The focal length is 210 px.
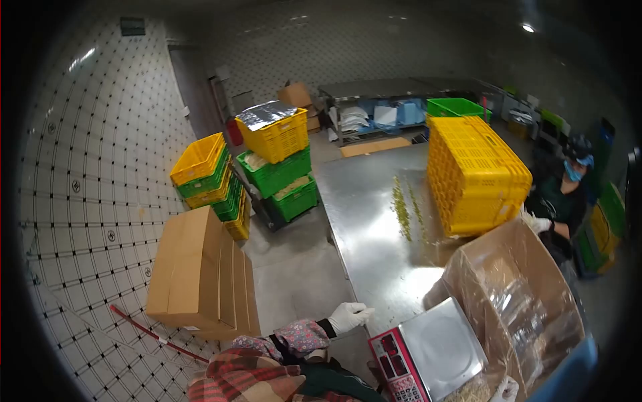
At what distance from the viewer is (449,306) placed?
499mm

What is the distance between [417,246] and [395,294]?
0.252m

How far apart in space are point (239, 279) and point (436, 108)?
6.899 feet

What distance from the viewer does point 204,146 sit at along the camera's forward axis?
1709 millimetres

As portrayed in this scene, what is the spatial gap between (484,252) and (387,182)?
657 millimetres

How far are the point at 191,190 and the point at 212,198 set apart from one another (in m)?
0.196

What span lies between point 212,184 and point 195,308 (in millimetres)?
1048

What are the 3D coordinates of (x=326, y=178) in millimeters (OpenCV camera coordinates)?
(-17, -121, 1216)

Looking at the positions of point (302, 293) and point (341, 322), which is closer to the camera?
point (341, 322)

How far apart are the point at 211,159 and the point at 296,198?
0.806 m

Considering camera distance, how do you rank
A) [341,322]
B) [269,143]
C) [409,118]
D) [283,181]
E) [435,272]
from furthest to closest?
[409,118]
[283,181]
[269,143]
[435,272]
[341,322]

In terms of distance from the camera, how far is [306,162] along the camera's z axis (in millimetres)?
1806

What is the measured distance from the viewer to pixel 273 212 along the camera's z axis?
180.1 cm

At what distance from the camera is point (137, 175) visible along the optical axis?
84.5 cm

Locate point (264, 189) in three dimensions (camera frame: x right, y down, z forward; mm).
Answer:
(-535, -73, 1653)

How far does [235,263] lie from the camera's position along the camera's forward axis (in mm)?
1356

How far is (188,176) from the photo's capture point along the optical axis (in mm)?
1344

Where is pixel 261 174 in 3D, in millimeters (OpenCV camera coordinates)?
(-516, -183, 1515)

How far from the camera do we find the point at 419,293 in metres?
0.657

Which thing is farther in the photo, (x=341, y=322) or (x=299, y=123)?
(x=299, y=123)

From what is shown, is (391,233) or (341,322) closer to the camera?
(341,322)

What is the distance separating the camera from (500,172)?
1.788ft

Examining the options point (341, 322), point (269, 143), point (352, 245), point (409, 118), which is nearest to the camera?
point (341, 322)
